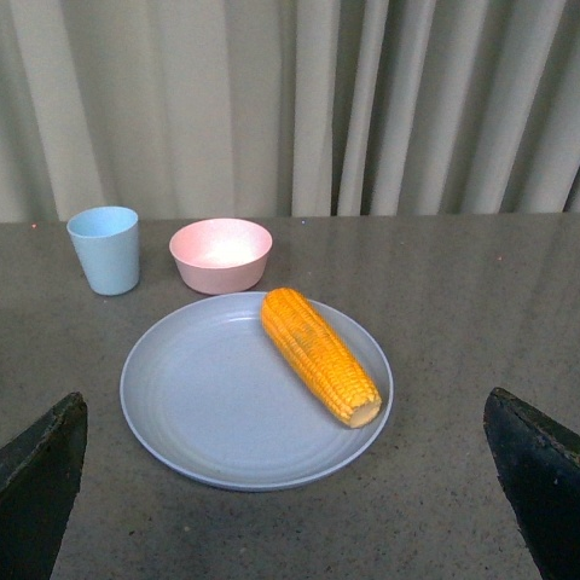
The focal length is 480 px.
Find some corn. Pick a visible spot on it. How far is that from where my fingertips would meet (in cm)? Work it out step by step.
Where the fingertips would meet: pixel (282, 403), depth ≈ 10.0 cm
Corn: pixel (307, 341), depth ≈ 40.9 cm
Ahead = object depth - fingertip depth = 40.9 - 10.0 = 30.9 cm
Right of the fingertips ≈ 4.6 cm
Down from the fingertips ≈ 1.6 cm
Distance = sqrt(ahead^2 + right^2 + down^2) = sqrt(30.9^2 + 4.6^2 + 1.6^2) = 31.3 cm
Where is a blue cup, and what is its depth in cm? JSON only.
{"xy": [103, 242], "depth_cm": 50.4}
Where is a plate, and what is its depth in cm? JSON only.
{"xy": [213, 401], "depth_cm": 40.8}
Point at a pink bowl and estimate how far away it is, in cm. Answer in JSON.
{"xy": [221, 254], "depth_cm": 61.1}
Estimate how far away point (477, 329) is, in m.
0.495
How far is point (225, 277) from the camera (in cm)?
53.2
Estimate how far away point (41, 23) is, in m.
0.562
